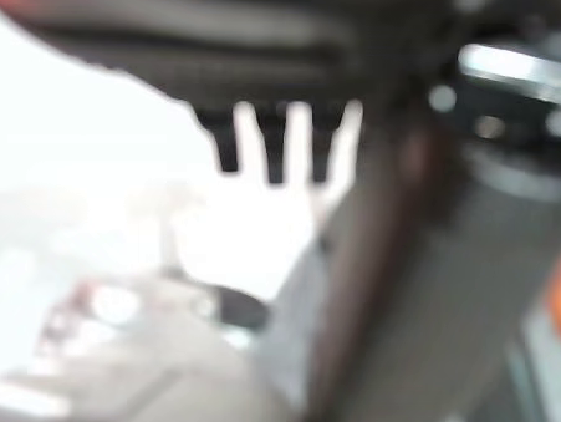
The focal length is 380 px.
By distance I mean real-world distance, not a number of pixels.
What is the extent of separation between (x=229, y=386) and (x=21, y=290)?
486mm

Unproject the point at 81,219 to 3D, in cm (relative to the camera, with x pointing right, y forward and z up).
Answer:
(-26.0, 51.2, -1.2)

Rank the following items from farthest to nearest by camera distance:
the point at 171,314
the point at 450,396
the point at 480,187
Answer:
the point at 171,314 → the point at 450,396 → the point at 480,187

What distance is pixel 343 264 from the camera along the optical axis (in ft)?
0.217

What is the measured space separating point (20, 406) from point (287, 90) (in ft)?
0.233

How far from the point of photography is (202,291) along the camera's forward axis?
34.9 cm

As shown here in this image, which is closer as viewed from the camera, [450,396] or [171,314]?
[450,396]

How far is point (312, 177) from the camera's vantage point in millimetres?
166

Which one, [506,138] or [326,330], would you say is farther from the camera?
[326,330]

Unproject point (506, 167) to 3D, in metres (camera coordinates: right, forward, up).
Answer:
(0.025, 0.040, 0.005)

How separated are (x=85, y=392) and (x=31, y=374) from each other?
0.048ft

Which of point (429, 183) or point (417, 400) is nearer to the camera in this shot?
point (429, 183)

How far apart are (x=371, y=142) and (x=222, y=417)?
0.069m

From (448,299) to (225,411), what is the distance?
6.4 cm

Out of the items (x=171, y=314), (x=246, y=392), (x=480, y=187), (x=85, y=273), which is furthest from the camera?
(x=85, y=273)

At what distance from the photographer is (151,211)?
534 millimetres

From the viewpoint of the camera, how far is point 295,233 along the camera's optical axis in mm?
571

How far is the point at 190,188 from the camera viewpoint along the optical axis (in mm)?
551

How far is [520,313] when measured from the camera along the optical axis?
50 mm

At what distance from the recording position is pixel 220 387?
10.2 centimetres

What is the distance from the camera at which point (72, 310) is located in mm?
233

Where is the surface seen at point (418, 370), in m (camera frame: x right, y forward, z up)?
(0.023, 0.060, -0.026)

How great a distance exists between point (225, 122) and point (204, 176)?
0.438 metres
